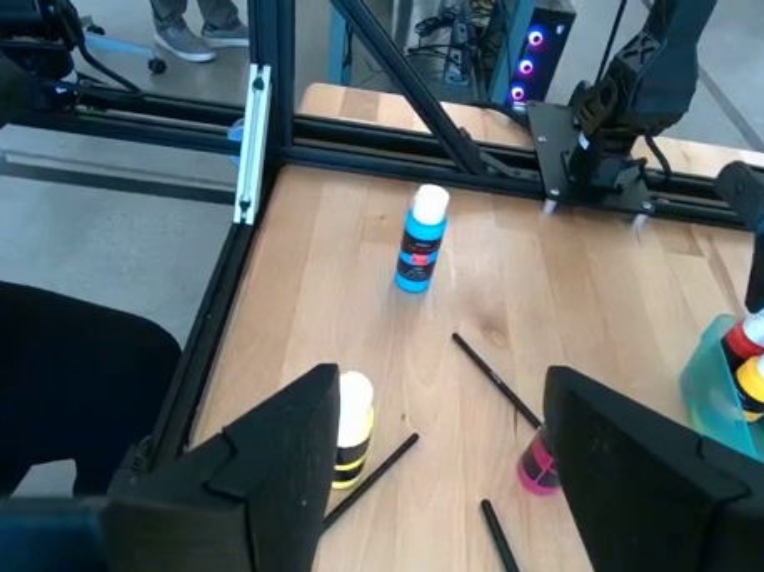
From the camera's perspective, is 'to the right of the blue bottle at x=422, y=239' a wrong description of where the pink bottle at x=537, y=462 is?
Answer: No
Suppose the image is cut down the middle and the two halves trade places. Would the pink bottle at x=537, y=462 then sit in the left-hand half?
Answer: Yes
